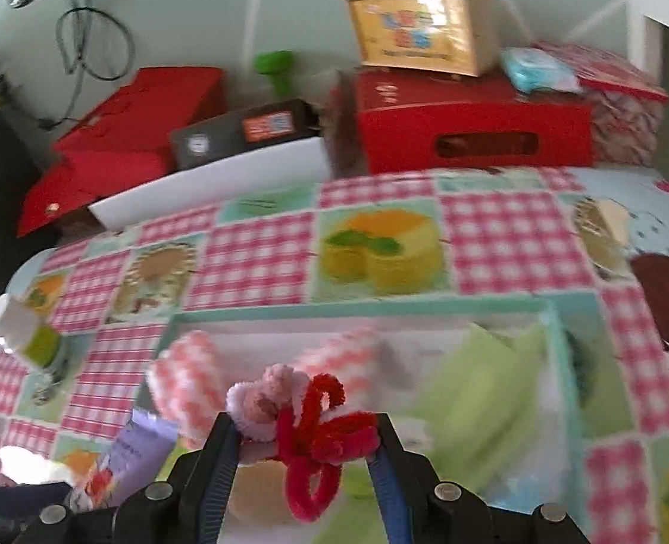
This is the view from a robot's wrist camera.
Query: Distance between the spot at pixel (149, 450) and the spot at pixel (172, 196) please
[centimeters]
Result: 41.7 cm
Query: Distance between the spot at pixel (571, 164) and the spot at pixel (180, 449) please
[centimeters]
Result: 54.7 cm
Query: Distance between the spot at pixel (228, 243) and the spot at pixel (451, 374) please
[centimeters]
Result: 26.1 cm
